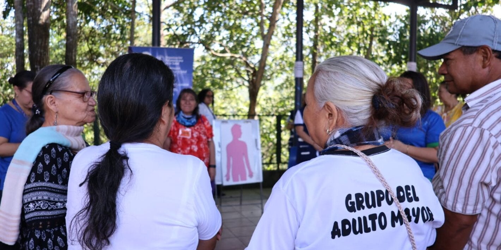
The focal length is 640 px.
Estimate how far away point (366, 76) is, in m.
1.883
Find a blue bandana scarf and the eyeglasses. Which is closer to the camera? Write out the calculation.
Blue bandana scarf: pixel (353, 138), depth ≈ 188.9 cm
Eyeglasses: pixel (83, 93), depth ≈ 226.2 cm
Comparison: 188.9 < 226.2
Answer: blue bandana scarf
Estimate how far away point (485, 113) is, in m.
2.010
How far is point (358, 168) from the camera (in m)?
1.850
